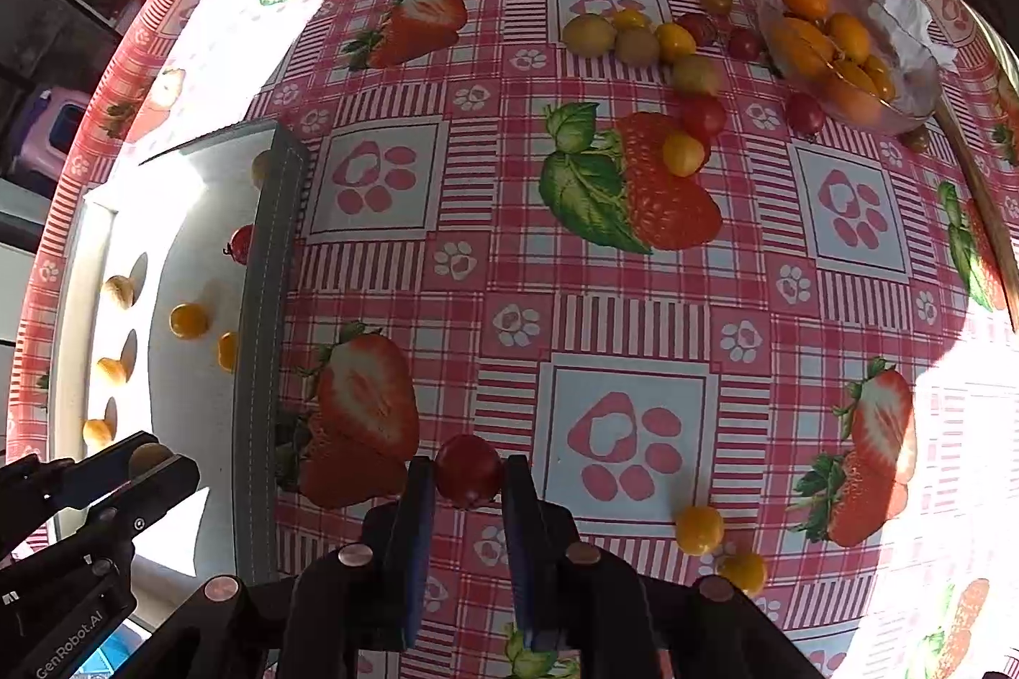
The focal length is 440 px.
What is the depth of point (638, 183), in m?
0.18
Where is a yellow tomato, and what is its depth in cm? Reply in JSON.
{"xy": [698, 526], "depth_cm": 14.6}
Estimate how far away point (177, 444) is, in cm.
21.7
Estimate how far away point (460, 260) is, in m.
0.20
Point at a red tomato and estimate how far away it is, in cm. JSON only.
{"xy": [702, 113], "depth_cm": 16.1}
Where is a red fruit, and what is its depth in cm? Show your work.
Pixel: (466, 470)
Edges: (459, 434), (476, 505)
Apparent size = sqrt((476 - 459)**2 + (505 - 434)**2) = 73 px
Real size ~ 2.0 cm
Depth = focal length * real size / apparent size = 440 * 2.0 / 73 = 12.1 cm
